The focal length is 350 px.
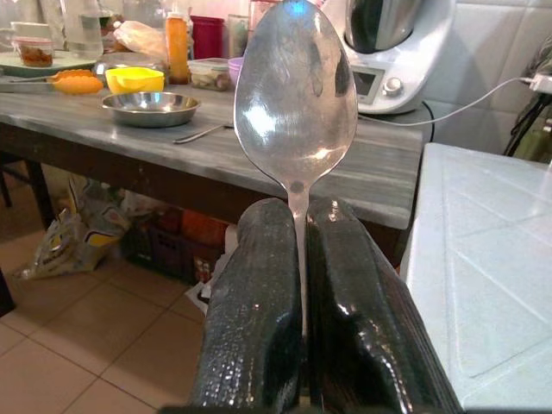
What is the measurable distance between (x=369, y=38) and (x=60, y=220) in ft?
3.846

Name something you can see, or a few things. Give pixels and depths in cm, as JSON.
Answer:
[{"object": "spoon", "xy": [295, 95], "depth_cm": 11.8}]

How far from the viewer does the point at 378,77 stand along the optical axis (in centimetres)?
73.0

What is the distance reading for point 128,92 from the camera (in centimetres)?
63.7

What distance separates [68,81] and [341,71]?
77.8cm

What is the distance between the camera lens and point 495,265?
0.301m

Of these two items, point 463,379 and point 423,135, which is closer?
point 463,379

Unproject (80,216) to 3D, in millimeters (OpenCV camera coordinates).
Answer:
(-655, 52, 1152)

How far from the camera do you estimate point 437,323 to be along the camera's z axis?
0.755 feet

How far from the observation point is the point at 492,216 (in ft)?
1.278

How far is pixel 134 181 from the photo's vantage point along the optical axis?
569mm

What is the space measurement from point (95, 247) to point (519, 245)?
1.207m

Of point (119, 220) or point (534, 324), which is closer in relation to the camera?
point (534, 324)

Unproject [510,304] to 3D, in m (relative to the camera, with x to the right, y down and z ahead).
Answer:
(0.168, 0.076, 0.255)

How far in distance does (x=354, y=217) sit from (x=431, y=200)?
1.188 feet

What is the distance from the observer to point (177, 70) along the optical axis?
893 millimetres

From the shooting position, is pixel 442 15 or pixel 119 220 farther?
pixel 119 220

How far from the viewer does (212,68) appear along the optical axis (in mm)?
861
